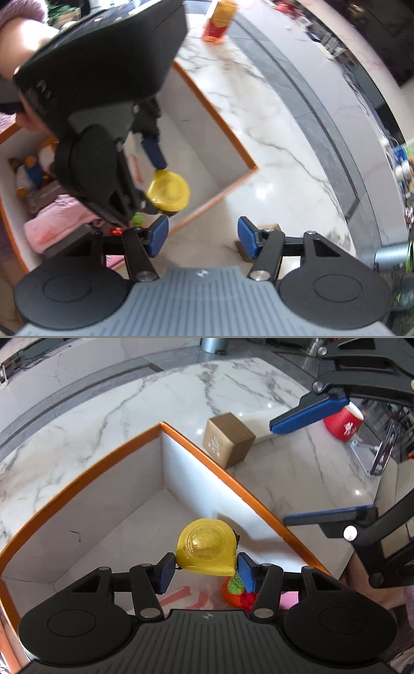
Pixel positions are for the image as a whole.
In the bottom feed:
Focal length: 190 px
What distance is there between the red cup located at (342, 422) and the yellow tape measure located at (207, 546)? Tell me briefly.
44.1 centimeters or so.
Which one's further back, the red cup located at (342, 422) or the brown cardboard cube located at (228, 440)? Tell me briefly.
Looks like the red cup.
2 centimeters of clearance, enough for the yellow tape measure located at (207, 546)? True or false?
False
